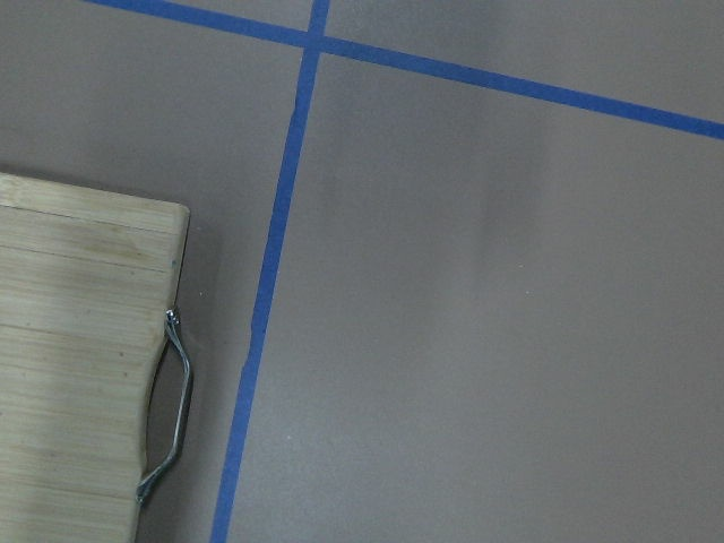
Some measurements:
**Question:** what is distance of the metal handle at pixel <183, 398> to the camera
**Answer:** About 320 mm.

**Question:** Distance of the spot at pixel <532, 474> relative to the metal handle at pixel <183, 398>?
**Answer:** About 228 mm.

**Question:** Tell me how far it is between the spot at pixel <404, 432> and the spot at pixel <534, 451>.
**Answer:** About 87 mm.

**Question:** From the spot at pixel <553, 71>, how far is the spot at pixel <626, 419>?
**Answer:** About 233 mm.

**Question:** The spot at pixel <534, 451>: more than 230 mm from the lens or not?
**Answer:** Yep.

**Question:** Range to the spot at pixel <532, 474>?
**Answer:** About 342 mm.

